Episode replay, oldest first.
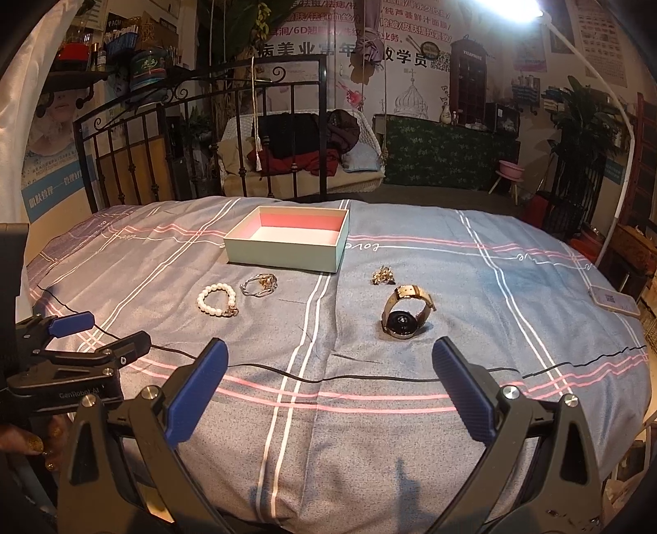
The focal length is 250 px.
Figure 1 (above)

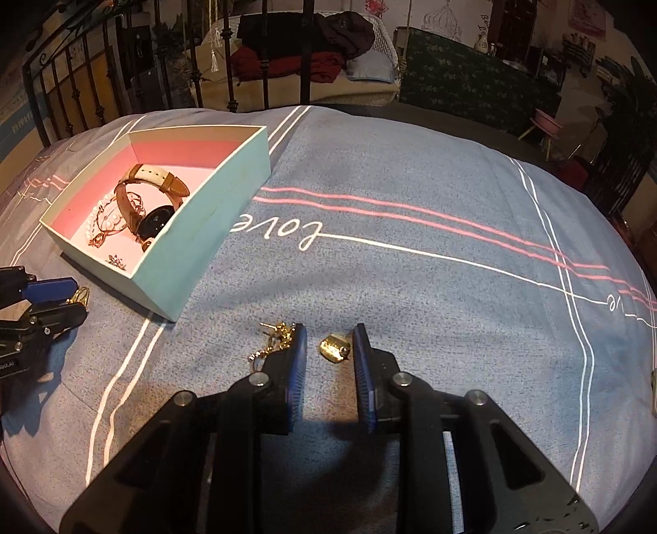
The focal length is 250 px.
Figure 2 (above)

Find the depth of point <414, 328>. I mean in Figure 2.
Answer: About 12.3 centimetres from the camera.
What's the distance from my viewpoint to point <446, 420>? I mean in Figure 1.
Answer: The depth is 17.9 centimetres.
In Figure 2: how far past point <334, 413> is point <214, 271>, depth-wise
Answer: Estimated 4.3 centimetres.
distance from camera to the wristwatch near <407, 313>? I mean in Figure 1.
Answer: That's 30.2 centimetres.
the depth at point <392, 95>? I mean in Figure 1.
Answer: 231.9 centimetres from the camera.
